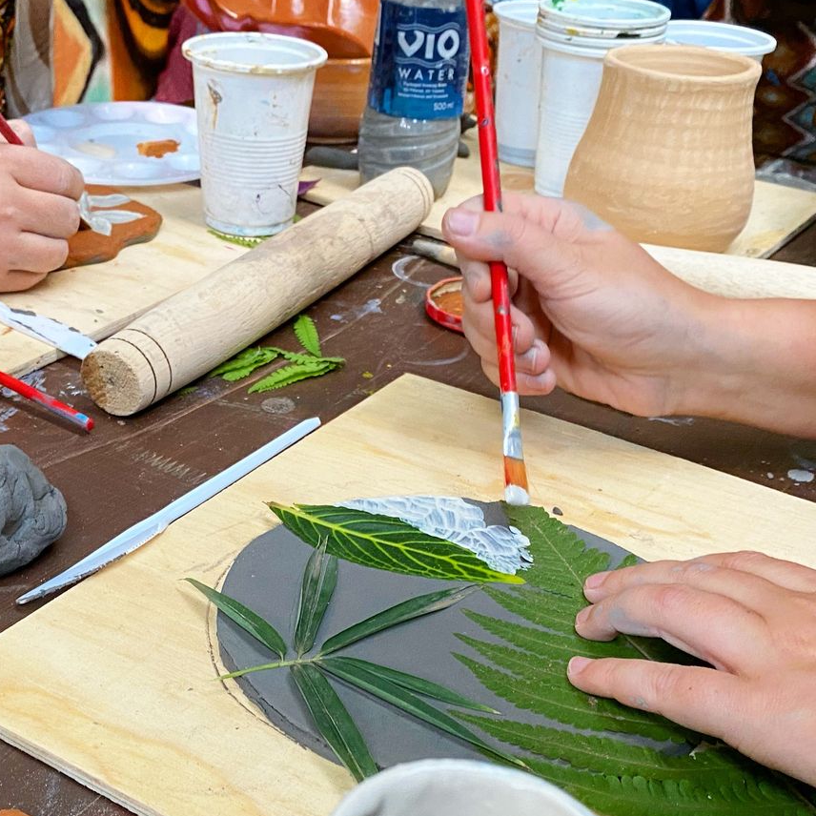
(1) Estimate how far from the lens the white paint palette is. Use inches.
Solution: ~43.4 inches
(2) Estimate how far from the lens the spot at pixel (663, 546) is. Use inches.
Solution: ~30.2 inches
(3) Estimate how far from the lens the wooden stick located at (251, 295) is. Use inches.
Solution: ~34.6 inches
(4) Estimate how far from the lens the white paint cup located at (251, 127) is. Use inches.
Solution: ~38.3 inches
(5) Estimate how far from the lens the unglazed clay vase located at (669, 146) is. Use inches.
Solution: ~37.0 inches
(6) Estimate how far from the lens the spot at pixel (344, 464) is. Use inches.
Solution: ~31.6 inches
(7) What's the distance between the spot at pixel (344, 464) and the white paint palette located at (122, 141) in inches?
Solution: ~15.3 inches
